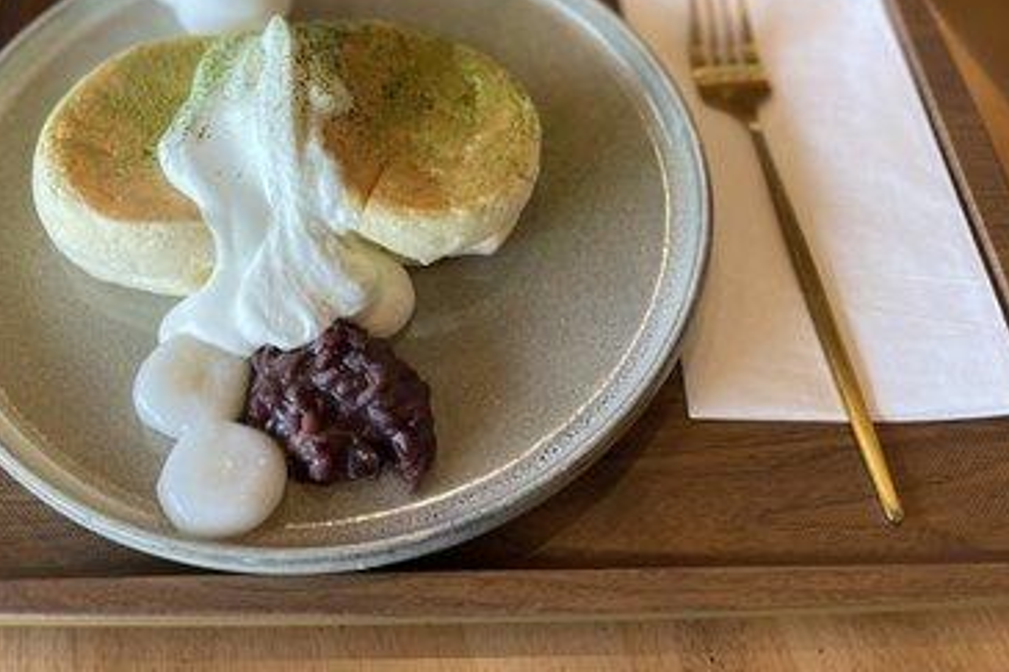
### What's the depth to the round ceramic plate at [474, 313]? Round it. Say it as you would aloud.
Twenty-two inches.

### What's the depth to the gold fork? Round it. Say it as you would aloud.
Twenty-five inches.

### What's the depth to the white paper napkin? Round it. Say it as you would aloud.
Twenty-three inches.

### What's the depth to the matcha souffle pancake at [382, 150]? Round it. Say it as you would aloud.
Twenty-two inches.

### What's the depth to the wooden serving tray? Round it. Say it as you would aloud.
Twenty-one inches.

